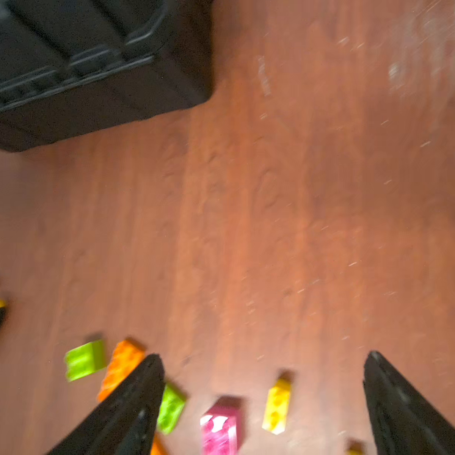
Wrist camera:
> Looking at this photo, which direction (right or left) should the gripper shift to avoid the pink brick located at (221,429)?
right
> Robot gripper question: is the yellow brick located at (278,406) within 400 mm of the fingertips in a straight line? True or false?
True
